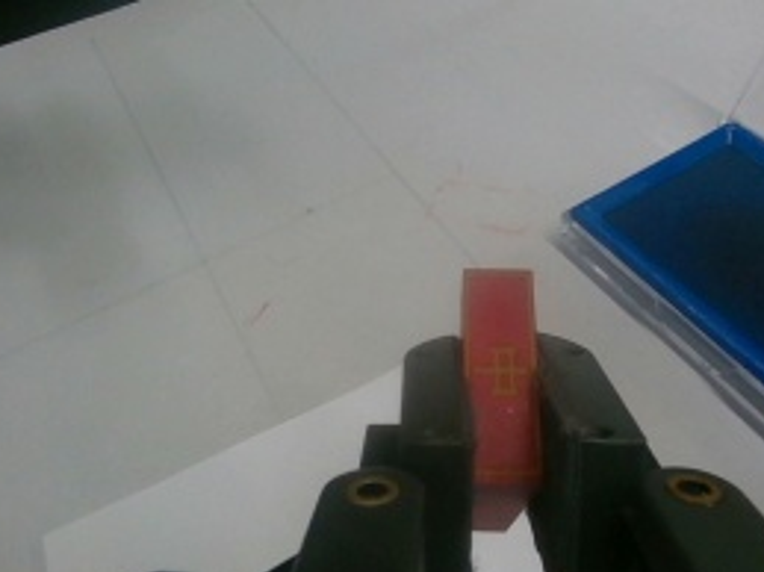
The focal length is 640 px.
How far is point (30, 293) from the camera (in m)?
0.270
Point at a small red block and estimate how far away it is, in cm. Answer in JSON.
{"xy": [502, 378], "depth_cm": 9.4}
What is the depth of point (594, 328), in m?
0.228
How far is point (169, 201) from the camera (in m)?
0.293
